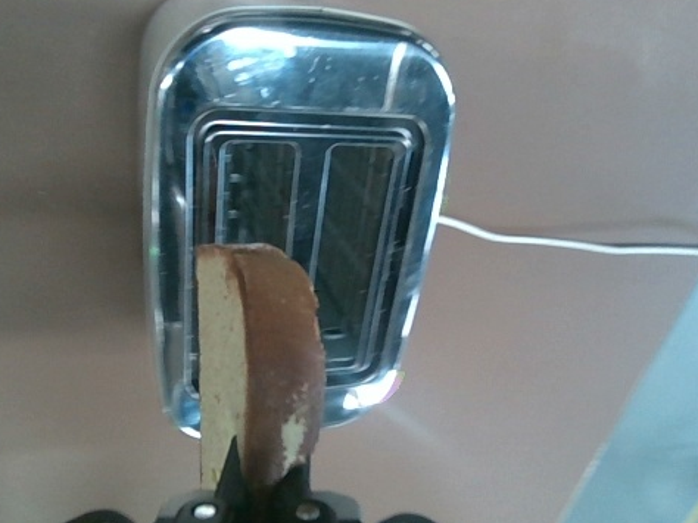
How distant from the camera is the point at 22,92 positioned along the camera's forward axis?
38.0 centimetres

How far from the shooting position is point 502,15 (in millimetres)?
477

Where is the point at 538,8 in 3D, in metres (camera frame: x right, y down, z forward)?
(0.157, -0.211, 0.484)

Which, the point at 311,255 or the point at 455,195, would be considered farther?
the point at 455,195

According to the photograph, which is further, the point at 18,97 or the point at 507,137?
the point at 507,137

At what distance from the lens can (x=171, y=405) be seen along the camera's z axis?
0.320 m

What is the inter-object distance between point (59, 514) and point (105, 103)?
16.75 inches

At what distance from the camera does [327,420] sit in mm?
367

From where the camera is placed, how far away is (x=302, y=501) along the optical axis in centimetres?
12.2

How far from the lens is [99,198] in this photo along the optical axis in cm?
43.1

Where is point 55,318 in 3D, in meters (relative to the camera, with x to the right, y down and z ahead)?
(-0.248, 0.049, 0.464)

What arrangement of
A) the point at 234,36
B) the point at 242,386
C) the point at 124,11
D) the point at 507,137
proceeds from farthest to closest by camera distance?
the point at 507,137, the point at 124,11, the point at 234,36, the point at 242,386

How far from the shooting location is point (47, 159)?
0.406 metres

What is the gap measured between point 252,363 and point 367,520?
26.99 inches

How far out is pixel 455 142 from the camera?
0.518 meters

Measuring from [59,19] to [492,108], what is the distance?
1.160 feet

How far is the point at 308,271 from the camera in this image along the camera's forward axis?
0.320 meters

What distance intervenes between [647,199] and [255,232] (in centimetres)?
49.9

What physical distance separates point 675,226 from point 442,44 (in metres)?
0.373

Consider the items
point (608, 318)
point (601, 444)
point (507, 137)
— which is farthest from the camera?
point (601, 444)

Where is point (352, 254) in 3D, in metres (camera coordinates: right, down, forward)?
(0.002, -0.004, 0.336)

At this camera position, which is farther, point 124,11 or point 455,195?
point 455,195

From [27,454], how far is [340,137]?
453mm
